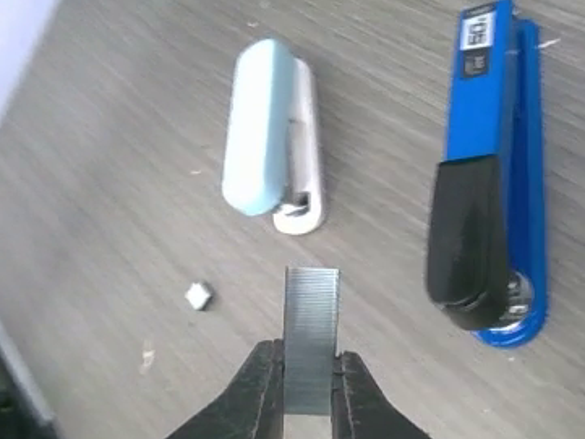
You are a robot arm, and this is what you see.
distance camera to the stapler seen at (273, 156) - 319 mm
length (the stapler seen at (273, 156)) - 99 mm
